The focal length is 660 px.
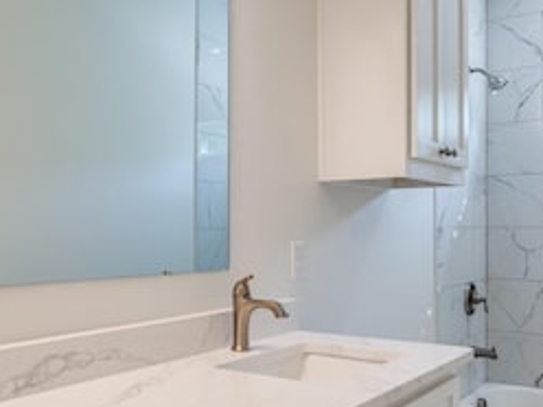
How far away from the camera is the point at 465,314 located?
3508 millimetres

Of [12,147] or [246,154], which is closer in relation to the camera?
[12,147]

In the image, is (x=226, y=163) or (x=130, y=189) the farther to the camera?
(x=226, y=163)

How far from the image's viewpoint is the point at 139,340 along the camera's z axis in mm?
1406

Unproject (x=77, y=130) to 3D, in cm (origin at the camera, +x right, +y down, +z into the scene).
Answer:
(-41, -15, 136)

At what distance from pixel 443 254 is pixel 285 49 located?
1.58 m

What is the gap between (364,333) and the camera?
239cm

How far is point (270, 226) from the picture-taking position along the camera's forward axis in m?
1.93

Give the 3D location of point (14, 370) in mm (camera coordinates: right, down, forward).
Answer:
(-460, 300, 1113)

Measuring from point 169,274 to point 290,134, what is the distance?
0.68 meters

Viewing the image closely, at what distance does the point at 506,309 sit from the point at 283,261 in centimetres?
227

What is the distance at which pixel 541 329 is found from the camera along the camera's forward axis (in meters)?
3.70

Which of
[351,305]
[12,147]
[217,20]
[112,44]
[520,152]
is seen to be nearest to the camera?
[12,147]

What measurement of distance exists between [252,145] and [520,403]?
251 centimetres

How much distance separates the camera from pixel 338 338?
5.94ft

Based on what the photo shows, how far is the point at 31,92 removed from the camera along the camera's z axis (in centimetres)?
127

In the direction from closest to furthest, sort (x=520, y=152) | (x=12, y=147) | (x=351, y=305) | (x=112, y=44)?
(x=12, y=147), (x=112, y=44), (x=351, y=305), (x=520, y=152)

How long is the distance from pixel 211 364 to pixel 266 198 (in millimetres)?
598

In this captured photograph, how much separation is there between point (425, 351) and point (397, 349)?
69mm

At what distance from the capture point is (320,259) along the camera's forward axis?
7.07 feet

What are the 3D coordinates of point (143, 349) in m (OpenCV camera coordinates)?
(-0.29, 0.32, 1.42)

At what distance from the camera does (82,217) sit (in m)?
1.35

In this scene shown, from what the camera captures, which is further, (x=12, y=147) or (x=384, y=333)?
(x=384, y=333)
